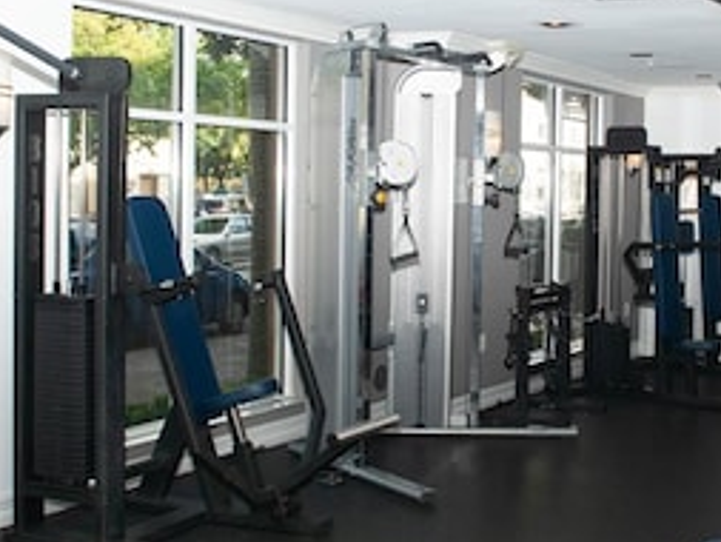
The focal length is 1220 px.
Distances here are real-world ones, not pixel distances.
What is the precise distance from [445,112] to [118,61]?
286 cm

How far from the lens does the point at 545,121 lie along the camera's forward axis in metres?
8.69

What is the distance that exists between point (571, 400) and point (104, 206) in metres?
3.98

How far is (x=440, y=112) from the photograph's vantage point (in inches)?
273

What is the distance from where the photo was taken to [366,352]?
618 cm

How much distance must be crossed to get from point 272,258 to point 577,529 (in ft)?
7.97

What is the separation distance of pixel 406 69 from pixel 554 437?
2238mm

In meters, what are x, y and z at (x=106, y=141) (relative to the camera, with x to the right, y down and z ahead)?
(-0.88, -0.46, 4.40)

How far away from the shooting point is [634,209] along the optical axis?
947 centimetres

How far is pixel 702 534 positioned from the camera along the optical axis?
15.6ft

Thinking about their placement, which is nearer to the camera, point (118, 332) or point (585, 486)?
point (118, 332)

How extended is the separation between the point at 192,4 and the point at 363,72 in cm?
83

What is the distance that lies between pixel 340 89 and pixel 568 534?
8.69ft

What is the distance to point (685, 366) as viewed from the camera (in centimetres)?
788

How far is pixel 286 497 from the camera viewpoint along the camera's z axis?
4879 millimetres

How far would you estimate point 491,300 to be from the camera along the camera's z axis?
25.2 feet

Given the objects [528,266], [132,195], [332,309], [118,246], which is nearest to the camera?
[118,246]

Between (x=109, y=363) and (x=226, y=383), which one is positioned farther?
(x=226, y=383)

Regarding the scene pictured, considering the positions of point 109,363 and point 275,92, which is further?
point 275,92

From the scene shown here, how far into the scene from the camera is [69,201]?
5.31 metres

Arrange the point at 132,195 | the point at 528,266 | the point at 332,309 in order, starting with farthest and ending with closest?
the point at 528,266 > the point at 332,309 > the point at 132,195

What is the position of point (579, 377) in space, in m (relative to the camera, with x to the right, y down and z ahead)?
(1.55, 0.76, 8.49)

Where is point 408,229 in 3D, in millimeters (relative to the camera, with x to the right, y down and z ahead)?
(261, -219, 6426)
